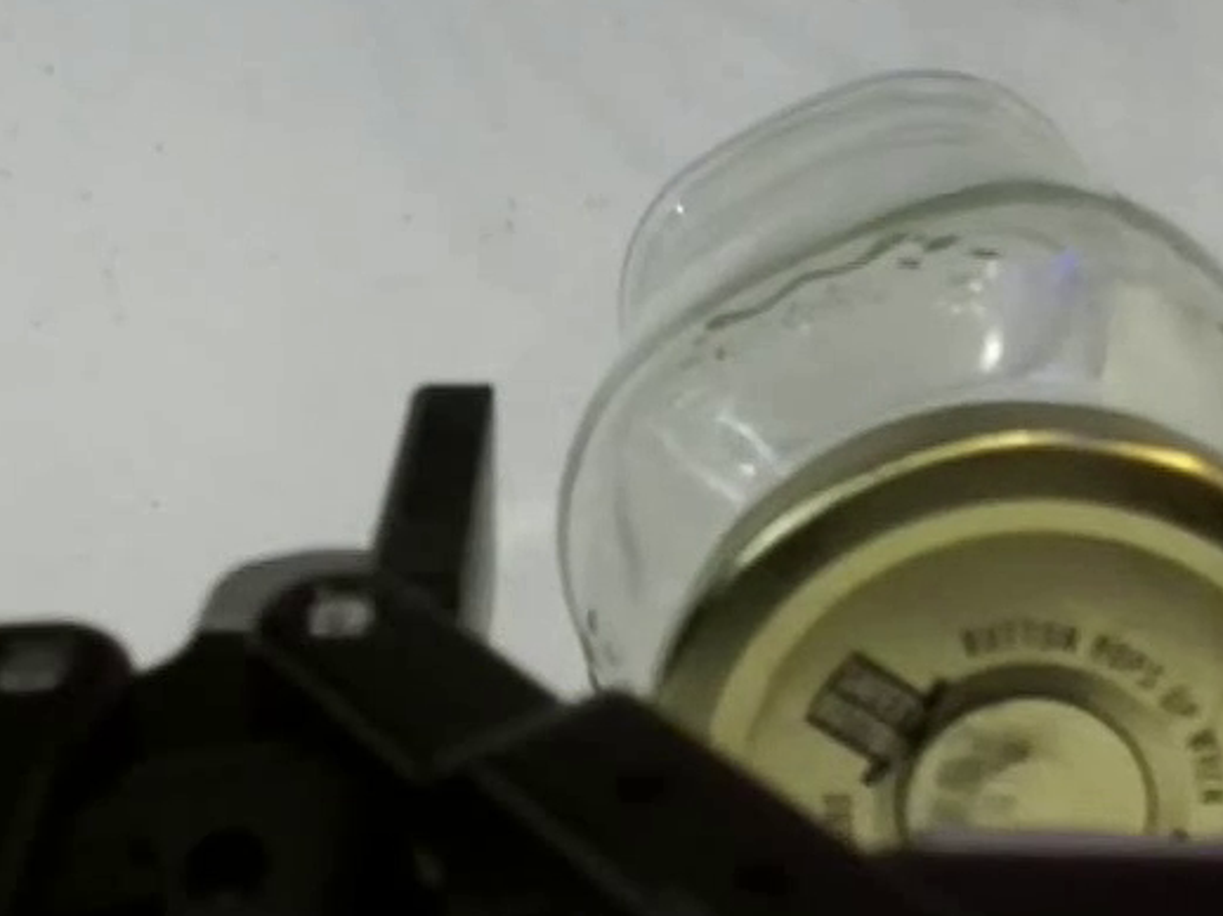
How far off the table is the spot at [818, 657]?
It's 17.4cm up.
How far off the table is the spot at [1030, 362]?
Its height is 16.0cm.
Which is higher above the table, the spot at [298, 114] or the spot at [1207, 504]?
The spot at [1207, 504] is higher.
